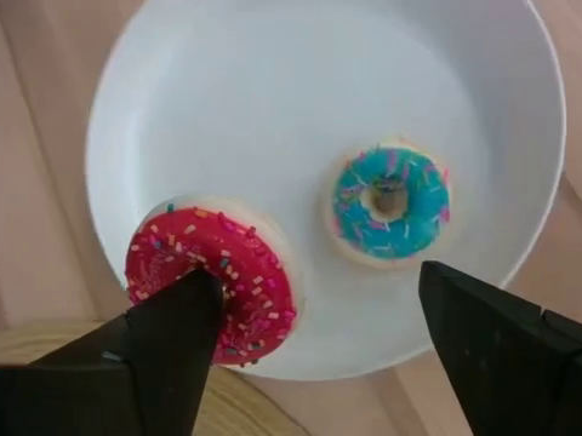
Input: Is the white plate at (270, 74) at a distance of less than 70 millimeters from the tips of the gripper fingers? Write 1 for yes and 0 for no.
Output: 0
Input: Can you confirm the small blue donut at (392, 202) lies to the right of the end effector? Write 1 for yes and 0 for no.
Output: 1
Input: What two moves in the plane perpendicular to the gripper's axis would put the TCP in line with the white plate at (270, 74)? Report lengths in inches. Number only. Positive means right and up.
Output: (-0.8, 2.1)
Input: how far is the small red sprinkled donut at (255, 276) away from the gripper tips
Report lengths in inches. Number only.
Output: 1.0
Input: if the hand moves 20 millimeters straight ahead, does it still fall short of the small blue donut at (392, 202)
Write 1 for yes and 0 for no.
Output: 1
